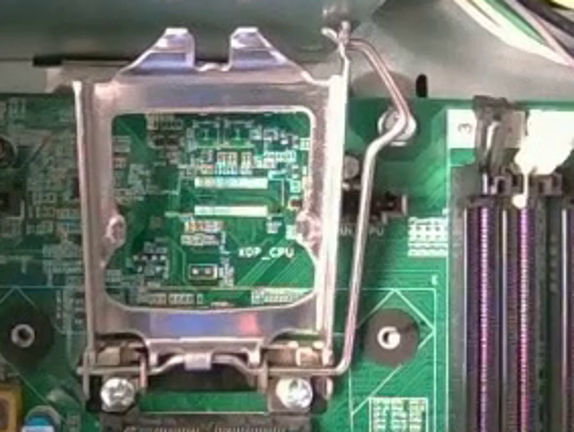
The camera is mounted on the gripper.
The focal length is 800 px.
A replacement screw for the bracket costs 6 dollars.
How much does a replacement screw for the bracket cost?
6 dollars.
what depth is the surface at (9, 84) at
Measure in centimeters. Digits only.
16.5
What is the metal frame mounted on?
The metal frame is mounted on a green circuit board.
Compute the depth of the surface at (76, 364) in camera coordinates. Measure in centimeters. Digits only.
15.9
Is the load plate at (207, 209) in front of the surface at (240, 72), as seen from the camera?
no
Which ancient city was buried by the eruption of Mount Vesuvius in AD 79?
Pompeii was buried by the eruption of Mount Vesuvius in AD 79.
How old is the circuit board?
I can't tell from the photo.
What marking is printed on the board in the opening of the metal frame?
White lettering that looks like "XDP_CPU" is printed there.
